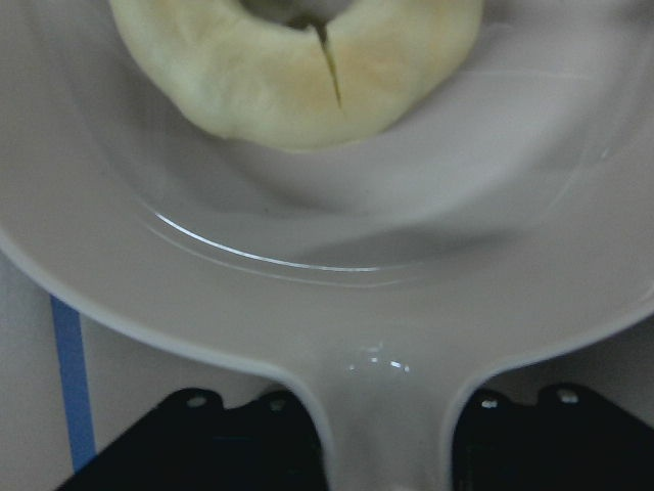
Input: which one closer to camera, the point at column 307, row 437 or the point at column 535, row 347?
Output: the point at column 307, row 437
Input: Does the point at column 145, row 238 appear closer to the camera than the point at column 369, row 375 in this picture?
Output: nope
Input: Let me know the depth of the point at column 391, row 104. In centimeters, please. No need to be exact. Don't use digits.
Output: fourteen centimetres
